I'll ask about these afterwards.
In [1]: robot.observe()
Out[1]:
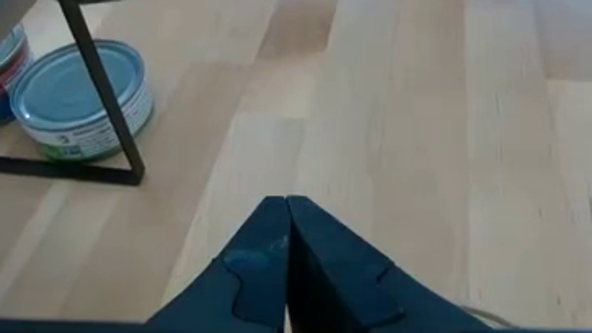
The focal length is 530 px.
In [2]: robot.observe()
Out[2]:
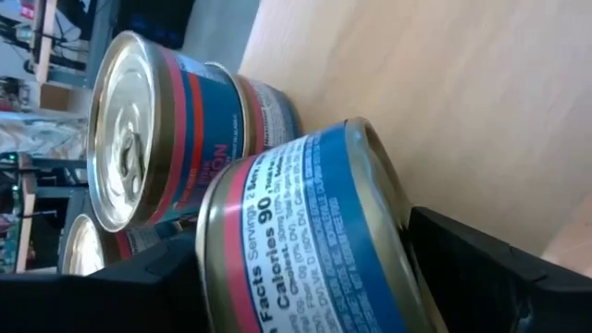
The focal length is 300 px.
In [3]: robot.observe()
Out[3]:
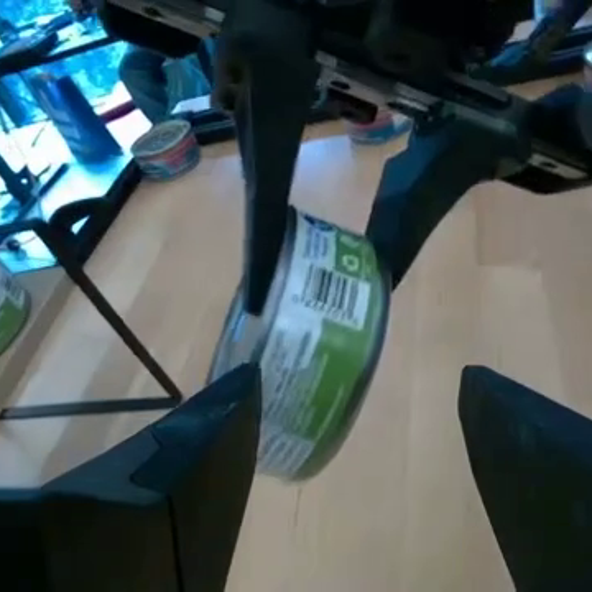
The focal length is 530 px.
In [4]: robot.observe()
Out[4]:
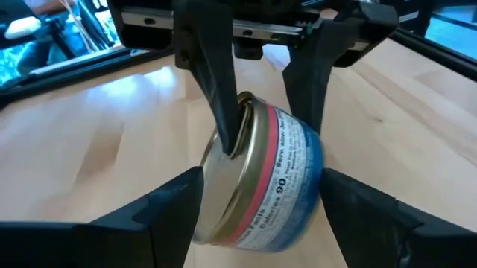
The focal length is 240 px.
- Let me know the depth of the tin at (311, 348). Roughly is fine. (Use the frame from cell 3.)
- ~15cm.
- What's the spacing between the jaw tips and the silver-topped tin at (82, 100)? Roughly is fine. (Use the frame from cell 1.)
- ~24cm.
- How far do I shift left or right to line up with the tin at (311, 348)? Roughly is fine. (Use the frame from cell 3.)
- 1cm to the left.
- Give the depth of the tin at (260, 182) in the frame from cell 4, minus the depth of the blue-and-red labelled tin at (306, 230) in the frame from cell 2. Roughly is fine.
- 4cm.
